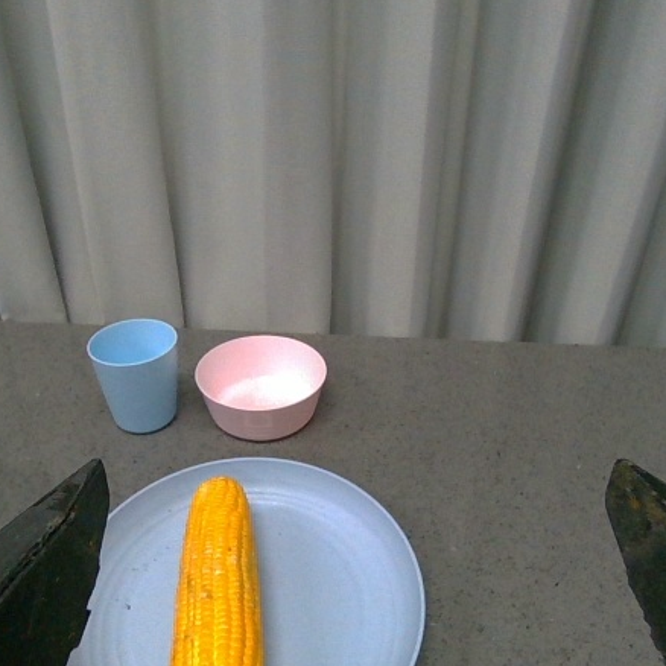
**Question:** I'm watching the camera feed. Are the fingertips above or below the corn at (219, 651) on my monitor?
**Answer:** above

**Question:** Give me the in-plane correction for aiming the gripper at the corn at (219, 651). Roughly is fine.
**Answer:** left: 5 cm; down: 23 cm

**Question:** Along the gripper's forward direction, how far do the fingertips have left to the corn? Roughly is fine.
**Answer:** around 11 cm

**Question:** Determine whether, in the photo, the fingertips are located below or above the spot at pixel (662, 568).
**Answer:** above

